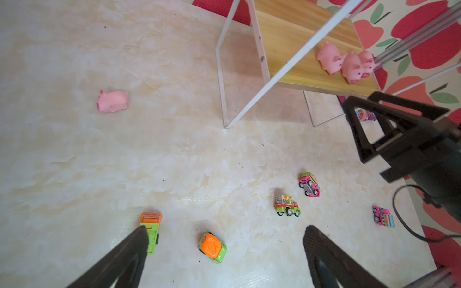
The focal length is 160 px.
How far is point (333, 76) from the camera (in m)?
0.29
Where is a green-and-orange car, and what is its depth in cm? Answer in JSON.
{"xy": [212, 247], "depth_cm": 24.7}
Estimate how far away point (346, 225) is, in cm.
41.2
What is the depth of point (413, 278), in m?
0.45
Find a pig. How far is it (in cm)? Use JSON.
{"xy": [330, 58], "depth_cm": 26.3}
